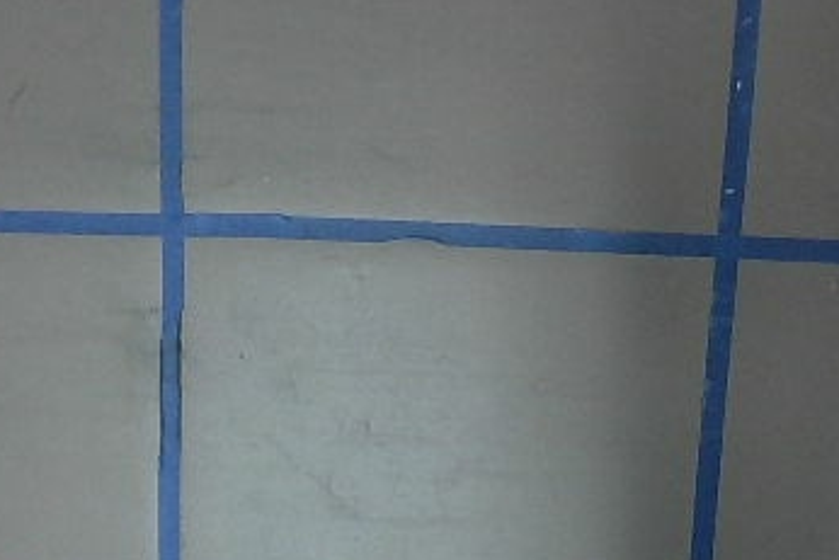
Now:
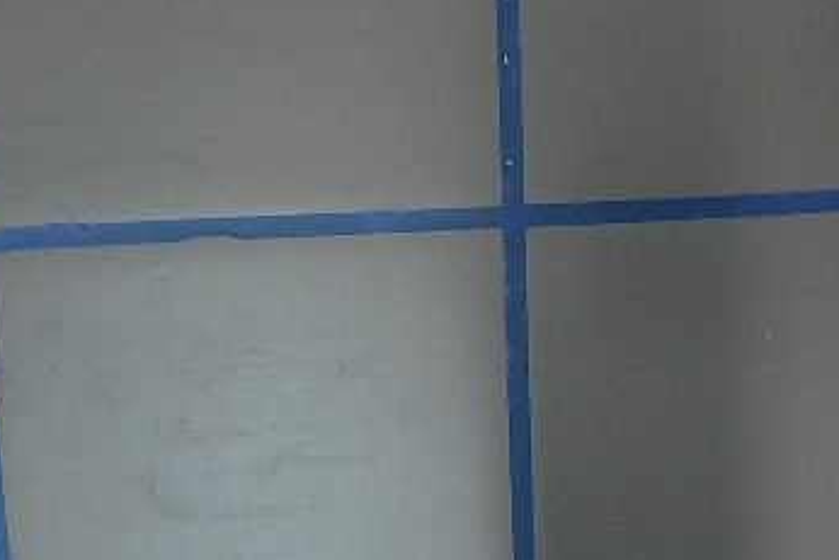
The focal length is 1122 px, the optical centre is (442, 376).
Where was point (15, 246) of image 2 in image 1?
[218, 232]
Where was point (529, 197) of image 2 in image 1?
[747, 228]
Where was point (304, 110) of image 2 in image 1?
[524, 119]
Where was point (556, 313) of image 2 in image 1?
[760, 350]
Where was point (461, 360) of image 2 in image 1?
[657, 388]
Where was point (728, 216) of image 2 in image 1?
out of view
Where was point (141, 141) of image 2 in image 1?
[355, 137]
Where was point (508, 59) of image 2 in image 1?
[740, 84]
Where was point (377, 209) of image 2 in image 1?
[587, 227]
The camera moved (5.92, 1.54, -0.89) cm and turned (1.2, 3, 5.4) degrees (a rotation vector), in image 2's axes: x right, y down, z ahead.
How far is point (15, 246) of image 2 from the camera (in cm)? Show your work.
Match in image 1: (218, 232)
Lens distortion: small
Without the rotation = (218, 232) rotated by (-1.2, -3, -5.4) degrees = (145, 279)
Parallax in x = 145 − 15 = 130 px
Pixels from centre = 145 − 442 = -297 px
Depth = (focal length × move right − pixels from centre × move ahead) ÷ parallax = (1122 × 5.92 − (-297) × (-0.89)) ÷ 130 = (6642.24 − 264.33) ÷ 130 = 6377.91 ÷ 130 = 49.1 cm
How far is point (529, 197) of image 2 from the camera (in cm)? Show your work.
Match in image 1: (747, 228)
Lens distortion: small
Without the rotation = (747, 228) rotated by (-1.2, -3, -5.4) degrees = (670, 229)
Parallax in x = 670 − 529 = 141 px
Pixels from centre = 670 − 442 = 228 px
Depth = (focal length × move right − pixels from centre × move ahead) ÷ parallax = (1122 × 5.92 − 228 × (-0.89)) ÷ 141 = (6642.24 − (-202.92)) ÷ 141 = 6845.16 ÷ 141 = 48.5 cm
